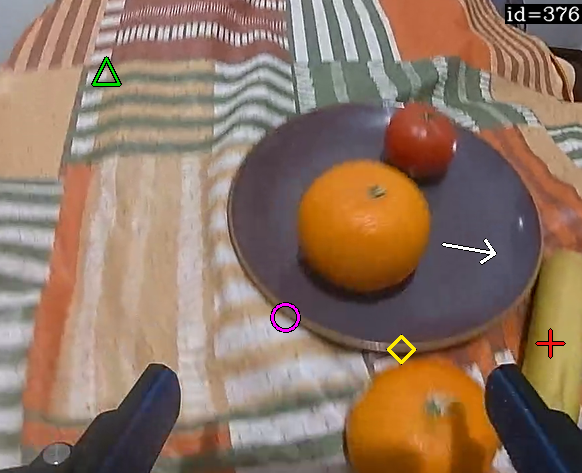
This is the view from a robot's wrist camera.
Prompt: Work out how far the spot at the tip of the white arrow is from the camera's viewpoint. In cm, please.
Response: 22.1 cm

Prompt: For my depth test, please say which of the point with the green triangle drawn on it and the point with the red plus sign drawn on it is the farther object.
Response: the point with the green triangle drawn on it

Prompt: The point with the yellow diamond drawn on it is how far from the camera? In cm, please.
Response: 18.5 cm

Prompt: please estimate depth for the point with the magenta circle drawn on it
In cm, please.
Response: 20.3 cm

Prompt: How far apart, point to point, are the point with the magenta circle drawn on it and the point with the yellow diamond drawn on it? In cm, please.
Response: 5.9 cm

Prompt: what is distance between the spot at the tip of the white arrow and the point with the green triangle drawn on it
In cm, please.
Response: 33.7 cm

